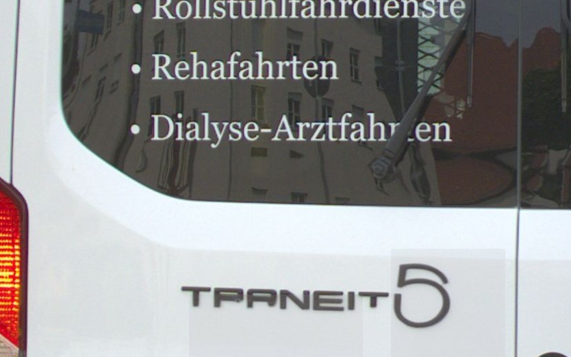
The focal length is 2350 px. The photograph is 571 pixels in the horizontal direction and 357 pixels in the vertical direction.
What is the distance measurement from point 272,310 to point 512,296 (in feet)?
1.32

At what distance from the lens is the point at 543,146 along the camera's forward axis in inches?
147

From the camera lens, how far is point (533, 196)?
3.76m

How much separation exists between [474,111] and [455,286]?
286mm

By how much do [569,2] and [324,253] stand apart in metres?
0.58

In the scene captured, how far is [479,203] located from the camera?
3.73 m

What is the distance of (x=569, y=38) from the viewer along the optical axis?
12.4ft

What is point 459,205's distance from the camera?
3.80 metres

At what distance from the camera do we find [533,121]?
3.75m

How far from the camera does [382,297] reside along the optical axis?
386 centimetres

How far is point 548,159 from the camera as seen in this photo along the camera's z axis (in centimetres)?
382

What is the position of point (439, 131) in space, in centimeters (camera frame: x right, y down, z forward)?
(25, -8, 384)

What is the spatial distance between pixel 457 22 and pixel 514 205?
313 mm

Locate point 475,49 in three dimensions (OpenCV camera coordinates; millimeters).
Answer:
(310, -209, 3837)

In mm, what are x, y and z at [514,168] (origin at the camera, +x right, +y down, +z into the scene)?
(370, -16, 3784)

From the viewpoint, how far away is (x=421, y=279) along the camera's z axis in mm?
3835
